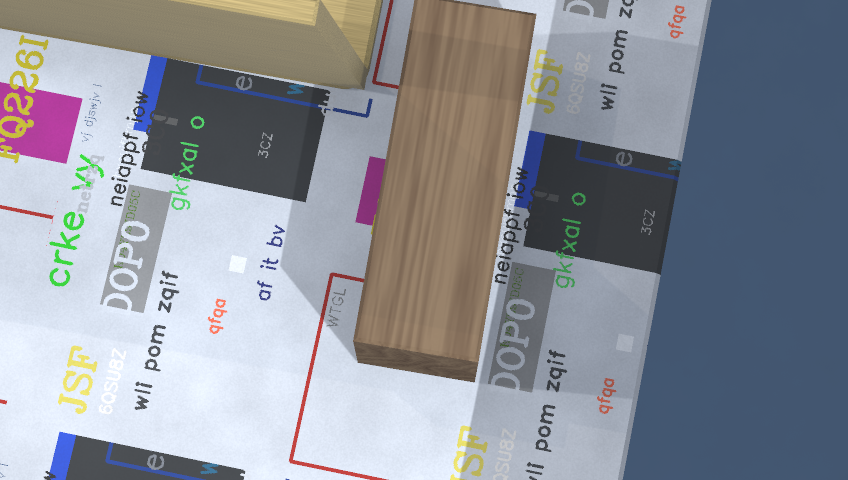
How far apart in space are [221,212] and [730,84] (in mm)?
807

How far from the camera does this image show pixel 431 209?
2.419ft

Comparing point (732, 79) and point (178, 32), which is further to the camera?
point (732, 79)

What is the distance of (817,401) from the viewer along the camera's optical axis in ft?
4.86

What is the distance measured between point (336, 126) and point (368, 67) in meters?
0.03

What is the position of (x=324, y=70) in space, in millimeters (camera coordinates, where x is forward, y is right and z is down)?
(735, -36, -62)

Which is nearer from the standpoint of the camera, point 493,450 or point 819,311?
point 493,450

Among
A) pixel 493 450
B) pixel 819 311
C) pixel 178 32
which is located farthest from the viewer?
pixel 819 311

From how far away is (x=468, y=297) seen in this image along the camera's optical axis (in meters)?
0.73

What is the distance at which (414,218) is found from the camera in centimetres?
73.7

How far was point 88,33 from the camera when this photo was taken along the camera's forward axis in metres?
0.76

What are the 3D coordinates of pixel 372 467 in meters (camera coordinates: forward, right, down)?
(0.775, -0.020, 0.088)

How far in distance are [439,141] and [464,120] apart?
12mm

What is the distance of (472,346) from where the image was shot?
0.73m

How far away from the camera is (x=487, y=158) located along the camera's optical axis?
74.1 cm

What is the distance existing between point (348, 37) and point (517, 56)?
0.270ft

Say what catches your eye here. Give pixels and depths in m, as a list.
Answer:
- block (444, 189): 0.739 m

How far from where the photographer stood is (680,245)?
4.940 ft
